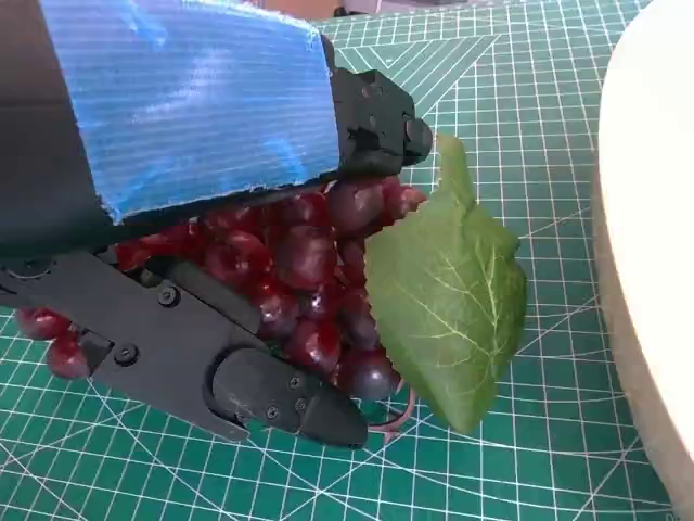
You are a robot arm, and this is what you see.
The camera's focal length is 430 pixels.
the spot at pixel x=305, y=445 camera depth ... 14.1 cm
the spot at pixel x=252, y=457 camera depth ... 14.2 cm
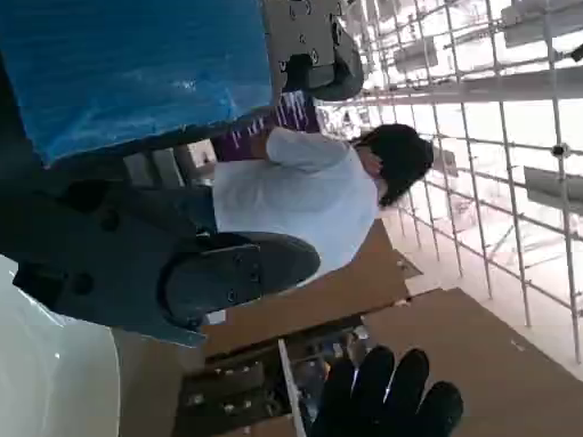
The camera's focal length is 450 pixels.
the plate seen at x=3, y=386 camera depth ... 35.2 cm
the spot at pixel x=169, y=402 camera depth ... 301.9 cm
